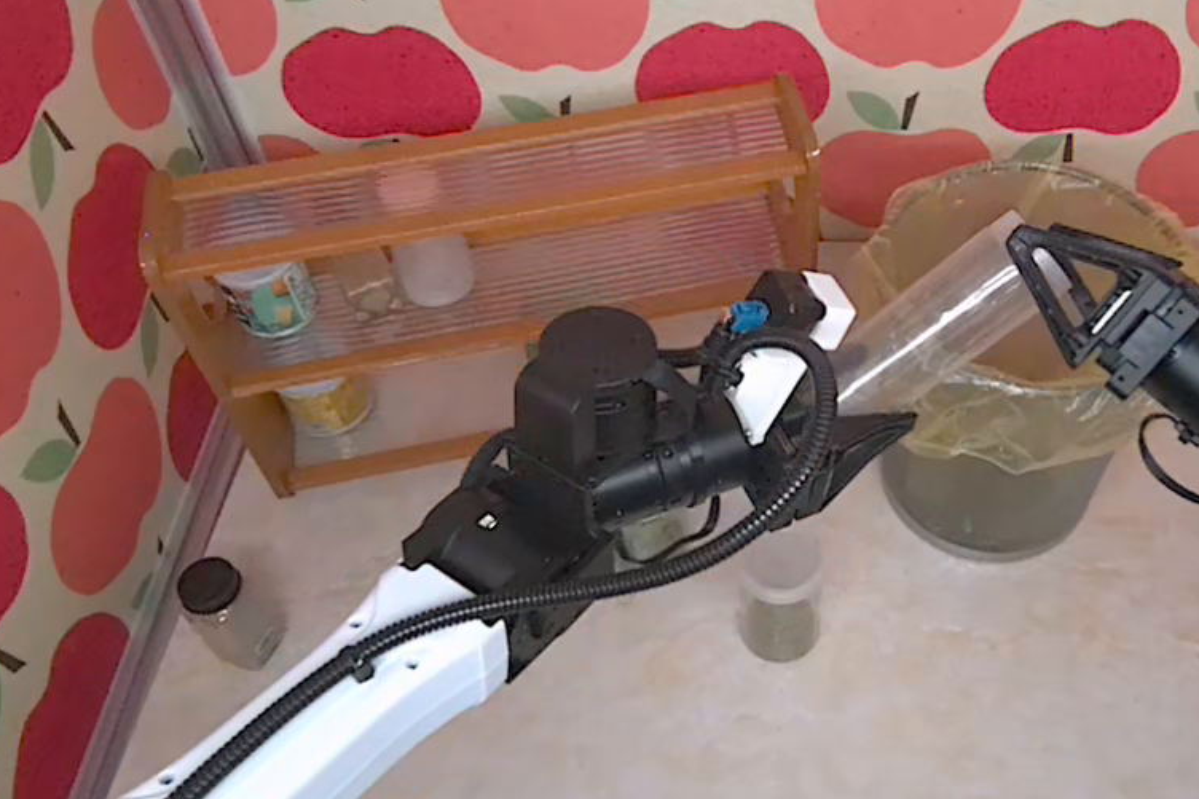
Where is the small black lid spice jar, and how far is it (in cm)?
(249, 633), 91.0 cm
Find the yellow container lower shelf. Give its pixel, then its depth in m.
(326, 409), 1.038 m
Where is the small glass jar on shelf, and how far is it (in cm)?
(377, 308), 96.5 cm
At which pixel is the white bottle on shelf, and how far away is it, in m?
(437, 271), 0.969 m
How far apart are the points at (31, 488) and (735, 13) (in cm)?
68.8
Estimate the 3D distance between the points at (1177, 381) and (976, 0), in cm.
55.8
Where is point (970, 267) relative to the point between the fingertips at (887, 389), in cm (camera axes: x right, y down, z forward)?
4.2, -7.0, -3.9
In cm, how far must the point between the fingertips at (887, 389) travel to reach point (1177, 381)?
16.5
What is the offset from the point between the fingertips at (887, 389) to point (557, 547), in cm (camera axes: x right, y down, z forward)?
-17.1, 7.2, -13.6
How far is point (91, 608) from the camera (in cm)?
94.7
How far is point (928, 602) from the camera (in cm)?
97.3
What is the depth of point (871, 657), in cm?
94.5
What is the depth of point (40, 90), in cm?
88.0
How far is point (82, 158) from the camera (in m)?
0.93
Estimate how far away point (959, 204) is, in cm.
91.9
